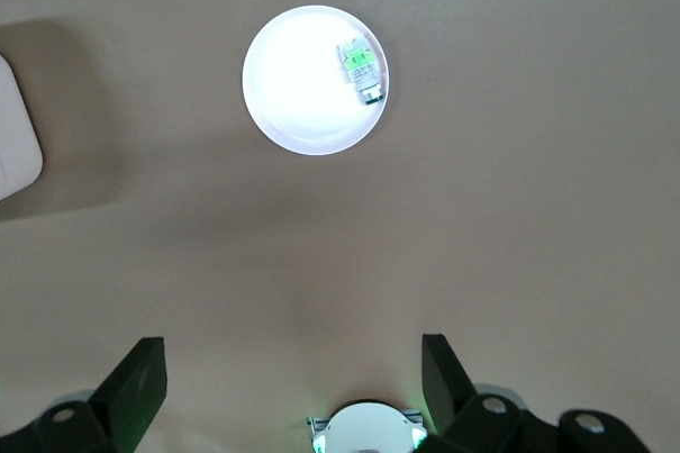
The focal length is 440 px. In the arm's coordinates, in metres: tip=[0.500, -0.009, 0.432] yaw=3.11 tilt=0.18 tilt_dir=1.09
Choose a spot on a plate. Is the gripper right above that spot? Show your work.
Plate: at (293, 82)
Spot straight below the gripper: (336, 140)
Gap right in the image ≈ -0.054 m
Gap up in the image ≈ 0.075 m
Image right, in the arm's axes = (cos(yaw), sin(yaw)) = (cos(3.11), sin(3.11)) = (-1.000, 0.032)
Image up, in the arm's axes = (-sin(yaw), cos(yaw)) = (-0.032, -1.000)
Move = gap right * image right + gap up * image up = -0.054 * (-1.000, 0.032) + 0.075 * (-0.032, -1.000) = (0.052, -0.077) m
Goal = tip + move = (0.500, -0.009) + (0.052, -0.077) = (0.552, -0.086) m
Distance to move = sqrt(0.052^2 + (-0.077)^2) = 0.093 m
Lined up (within 0.02 m)? 0.093 >= 0.02, so no
